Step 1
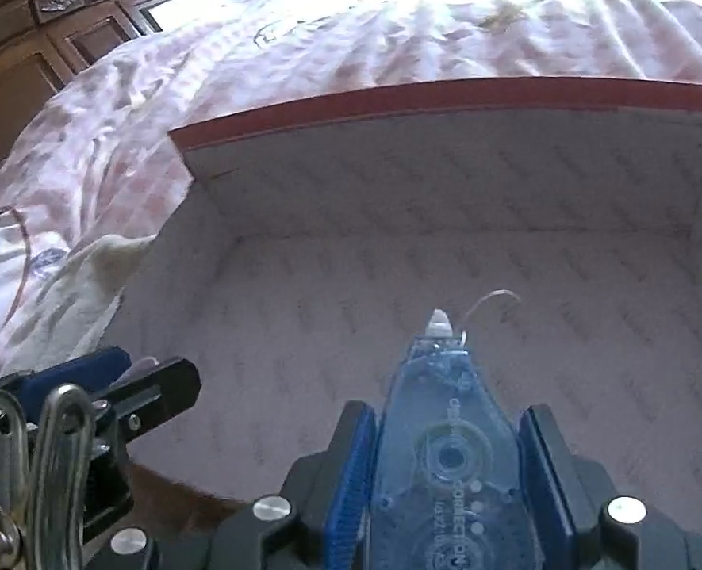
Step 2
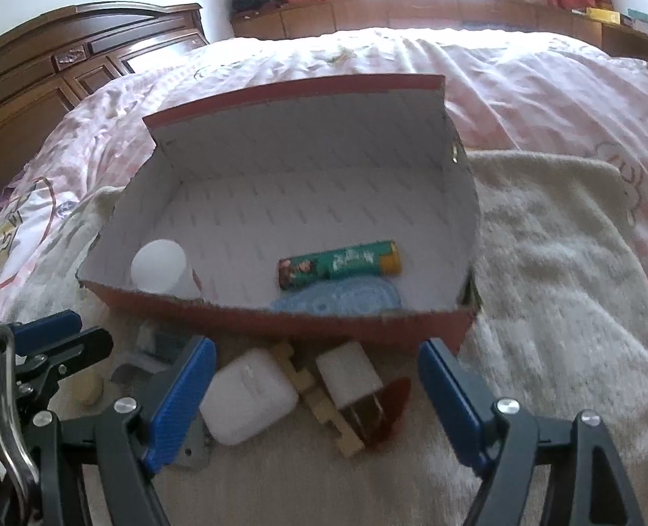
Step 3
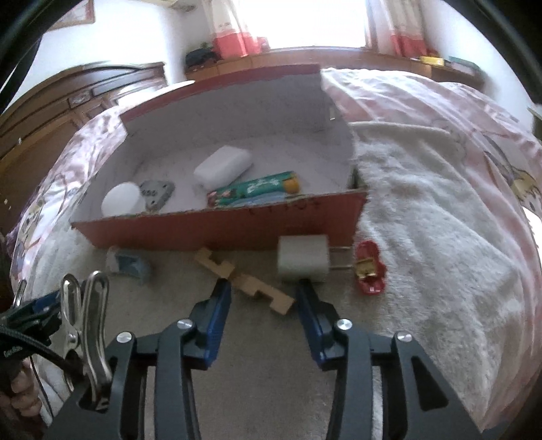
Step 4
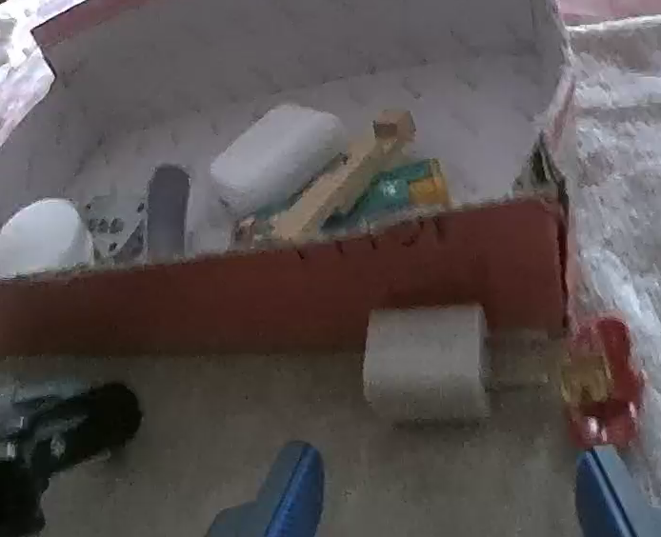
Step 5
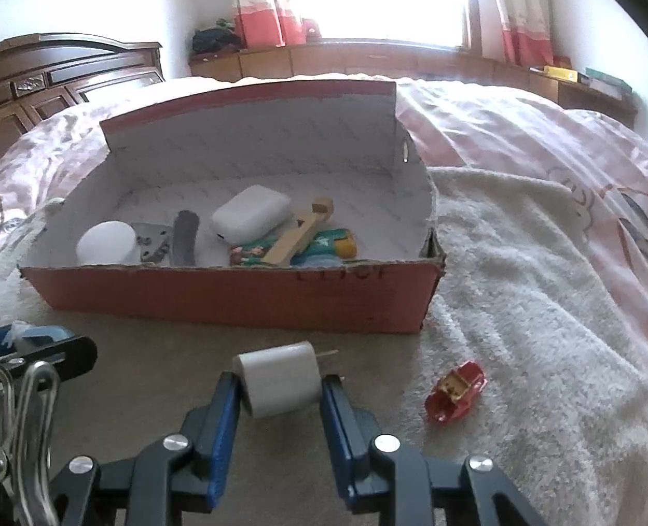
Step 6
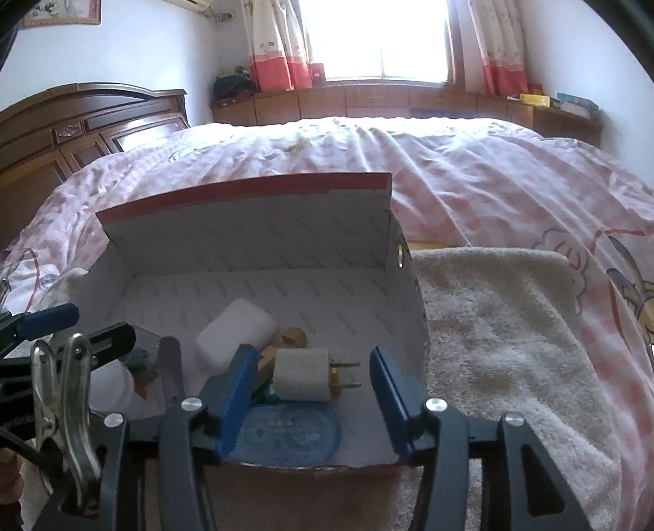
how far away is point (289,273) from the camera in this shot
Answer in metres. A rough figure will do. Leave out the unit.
0.23

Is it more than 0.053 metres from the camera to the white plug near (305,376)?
yep

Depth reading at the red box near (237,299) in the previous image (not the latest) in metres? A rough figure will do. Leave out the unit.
0.15

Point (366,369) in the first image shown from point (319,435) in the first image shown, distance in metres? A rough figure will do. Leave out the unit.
0.04

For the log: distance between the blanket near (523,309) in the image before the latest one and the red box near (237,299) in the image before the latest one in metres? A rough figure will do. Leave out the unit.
0.17

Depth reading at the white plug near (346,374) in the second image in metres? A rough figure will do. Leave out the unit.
0.15

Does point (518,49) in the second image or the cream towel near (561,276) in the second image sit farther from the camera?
point (518,49) in the second image

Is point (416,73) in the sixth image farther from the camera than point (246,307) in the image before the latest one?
yep

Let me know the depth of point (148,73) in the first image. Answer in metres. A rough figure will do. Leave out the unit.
0.69

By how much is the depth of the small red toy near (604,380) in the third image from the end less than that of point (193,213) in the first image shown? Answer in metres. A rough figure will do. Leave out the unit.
0.16

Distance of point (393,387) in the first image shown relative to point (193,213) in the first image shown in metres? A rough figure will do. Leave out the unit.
0.20

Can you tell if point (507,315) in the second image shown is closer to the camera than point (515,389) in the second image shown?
nope

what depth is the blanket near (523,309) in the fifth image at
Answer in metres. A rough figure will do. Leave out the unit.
0.17

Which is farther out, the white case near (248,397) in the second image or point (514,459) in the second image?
white case near (248,397) in the second image

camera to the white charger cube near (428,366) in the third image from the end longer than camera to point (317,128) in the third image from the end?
nope

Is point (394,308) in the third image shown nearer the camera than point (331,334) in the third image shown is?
nope

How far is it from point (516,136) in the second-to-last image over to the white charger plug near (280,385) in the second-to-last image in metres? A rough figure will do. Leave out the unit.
0.40

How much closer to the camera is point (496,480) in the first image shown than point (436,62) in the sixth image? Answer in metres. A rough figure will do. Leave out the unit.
1.92

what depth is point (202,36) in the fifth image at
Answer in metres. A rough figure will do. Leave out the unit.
1.89

